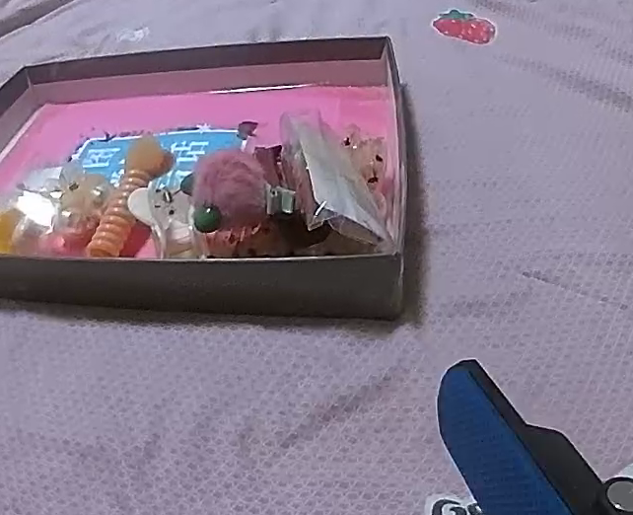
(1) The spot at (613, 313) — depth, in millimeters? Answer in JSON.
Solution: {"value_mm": 263}
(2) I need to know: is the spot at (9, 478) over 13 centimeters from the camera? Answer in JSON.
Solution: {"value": true}
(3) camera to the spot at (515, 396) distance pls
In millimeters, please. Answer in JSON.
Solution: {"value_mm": 239}
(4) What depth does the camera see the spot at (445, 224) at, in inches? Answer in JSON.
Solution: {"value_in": 12.6}
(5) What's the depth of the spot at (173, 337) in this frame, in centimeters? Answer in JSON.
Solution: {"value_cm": 27.7}
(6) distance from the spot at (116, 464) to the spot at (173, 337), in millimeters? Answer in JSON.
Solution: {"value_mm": 69}
